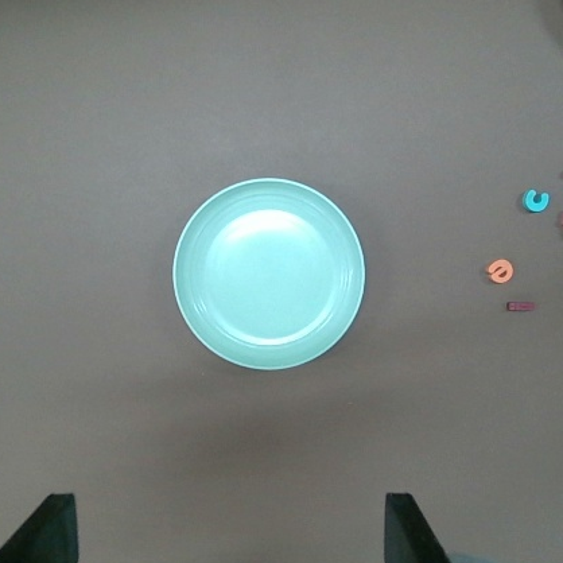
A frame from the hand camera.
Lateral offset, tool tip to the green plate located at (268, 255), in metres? right by 0.013 m
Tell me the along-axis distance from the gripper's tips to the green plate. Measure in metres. 0.400 m
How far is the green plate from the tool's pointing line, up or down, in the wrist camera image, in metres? up by 0.083 m
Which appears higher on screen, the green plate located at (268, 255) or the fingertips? the green plate located at (268, 255)
